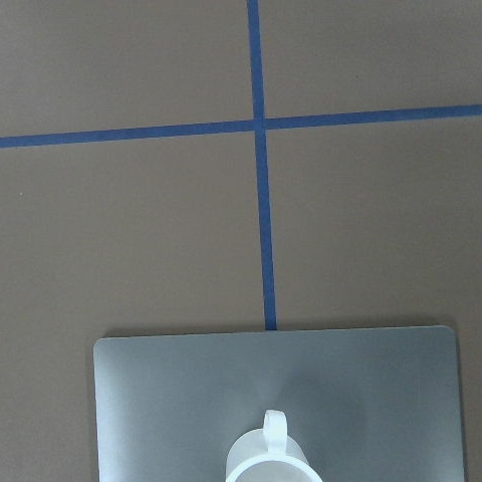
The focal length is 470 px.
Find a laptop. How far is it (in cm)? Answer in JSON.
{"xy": [160, 402], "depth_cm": 40.2}
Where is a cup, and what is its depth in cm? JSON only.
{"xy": [272, 458], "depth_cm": 33.0}
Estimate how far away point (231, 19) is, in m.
0.417
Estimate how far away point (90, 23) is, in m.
0.429
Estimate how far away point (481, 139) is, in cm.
39.4
